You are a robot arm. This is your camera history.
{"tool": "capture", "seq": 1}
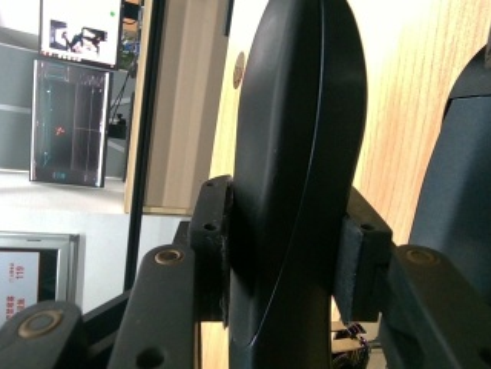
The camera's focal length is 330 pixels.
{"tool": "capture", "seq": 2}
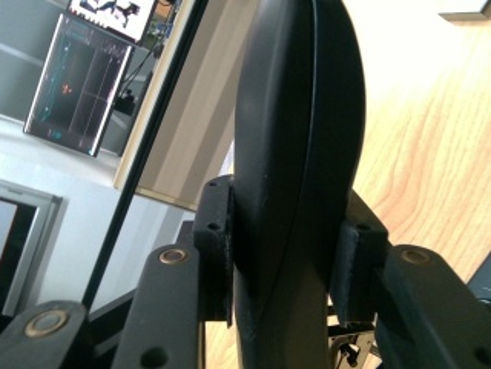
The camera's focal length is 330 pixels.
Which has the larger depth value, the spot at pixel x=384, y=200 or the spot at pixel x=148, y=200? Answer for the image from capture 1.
The spot at pixel x=148, y=200, it's more distant.
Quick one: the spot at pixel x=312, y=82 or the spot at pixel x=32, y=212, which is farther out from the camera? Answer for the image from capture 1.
It would be the spot at pixel x=32, y=212.
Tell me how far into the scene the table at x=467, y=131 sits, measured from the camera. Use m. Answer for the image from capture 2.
0.198 m.
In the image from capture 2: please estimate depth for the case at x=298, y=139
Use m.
I'd say 0.070 m.
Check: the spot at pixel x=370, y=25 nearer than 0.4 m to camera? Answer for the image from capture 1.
Yes
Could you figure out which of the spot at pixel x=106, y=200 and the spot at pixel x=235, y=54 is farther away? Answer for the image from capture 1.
The spot at pixel x=106, y=200, by depth.
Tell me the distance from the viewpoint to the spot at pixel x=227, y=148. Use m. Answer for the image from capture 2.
The depth is 1.567 m.
